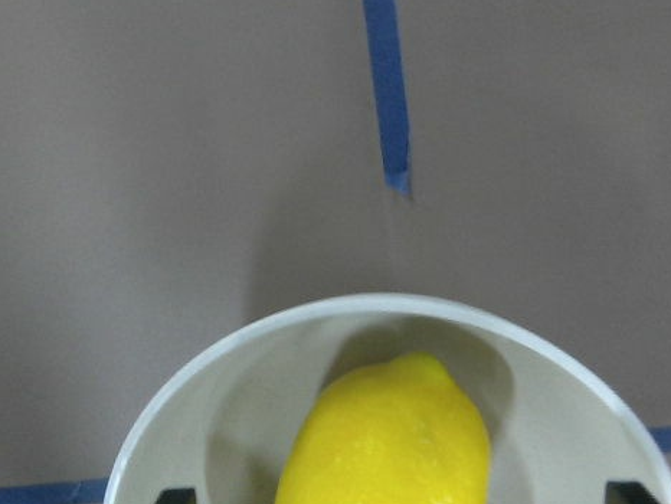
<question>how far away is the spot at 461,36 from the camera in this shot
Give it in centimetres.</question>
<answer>~21.2 centimetres</answer>
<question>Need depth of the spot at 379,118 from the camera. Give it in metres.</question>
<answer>~0.220 metres</answer>
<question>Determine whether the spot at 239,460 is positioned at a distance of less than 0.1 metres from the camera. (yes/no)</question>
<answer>no</answer>
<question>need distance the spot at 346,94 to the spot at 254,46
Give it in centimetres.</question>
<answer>~3.4 centimetres</answer>
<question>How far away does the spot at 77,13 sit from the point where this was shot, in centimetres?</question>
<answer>~22.5 centimetres</answer>
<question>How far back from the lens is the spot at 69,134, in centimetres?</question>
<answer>~23.4 centimetres</answer>
